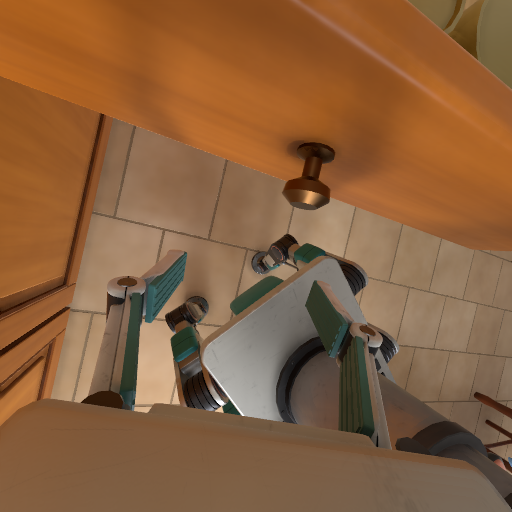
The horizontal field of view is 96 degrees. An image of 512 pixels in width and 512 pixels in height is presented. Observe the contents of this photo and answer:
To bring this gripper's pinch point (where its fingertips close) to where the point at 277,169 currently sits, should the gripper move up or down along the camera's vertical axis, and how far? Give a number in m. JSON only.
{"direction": "up", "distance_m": 0.088}

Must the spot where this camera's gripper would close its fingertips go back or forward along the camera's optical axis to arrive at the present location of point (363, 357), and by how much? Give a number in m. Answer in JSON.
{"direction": "back", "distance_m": 0.065}

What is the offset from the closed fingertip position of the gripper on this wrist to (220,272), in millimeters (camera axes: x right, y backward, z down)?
(-138, -761, 43)

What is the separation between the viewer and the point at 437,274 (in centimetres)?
136.8

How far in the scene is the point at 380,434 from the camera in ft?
0.257

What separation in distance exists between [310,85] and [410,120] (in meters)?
0.042

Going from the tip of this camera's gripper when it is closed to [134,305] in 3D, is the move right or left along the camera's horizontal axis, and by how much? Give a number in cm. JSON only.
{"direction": "left", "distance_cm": 4.8}

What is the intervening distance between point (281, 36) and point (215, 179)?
0.872 metres

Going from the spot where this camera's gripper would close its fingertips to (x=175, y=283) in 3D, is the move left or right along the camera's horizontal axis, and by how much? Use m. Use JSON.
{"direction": "left", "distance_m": 0.050}

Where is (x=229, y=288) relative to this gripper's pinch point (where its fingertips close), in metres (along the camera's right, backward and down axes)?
(-0.104, -0.780, 0.111)

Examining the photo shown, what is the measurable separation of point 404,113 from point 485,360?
7.573 ft

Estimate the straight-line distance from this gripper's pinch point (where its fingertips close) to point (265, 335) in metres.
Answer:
0.260

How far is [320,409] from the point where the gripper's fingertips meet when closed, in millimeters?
275

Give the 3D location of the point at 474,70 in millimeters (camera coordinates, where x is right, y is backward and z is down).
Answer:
(75, -79, -63)

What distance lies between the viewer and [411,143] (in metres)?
0.105

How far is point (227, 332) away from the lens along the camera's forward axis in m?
0.379

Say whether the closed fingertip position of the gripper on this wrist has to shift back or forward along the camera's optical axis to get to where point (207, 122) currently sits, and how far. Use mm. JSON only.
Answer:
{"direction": "back", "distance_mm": 42}

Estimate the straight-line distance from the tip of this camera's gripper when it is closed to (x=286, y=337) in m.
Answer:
0.283

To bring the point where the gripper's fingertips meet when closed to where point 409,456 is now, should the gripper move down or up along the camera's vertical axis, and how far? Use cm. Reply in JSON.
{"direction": "down", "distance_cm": 1.9}

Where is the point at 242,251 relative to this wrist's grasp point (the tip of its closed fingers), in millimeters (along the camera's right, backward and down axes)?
(-50, -784, -42)
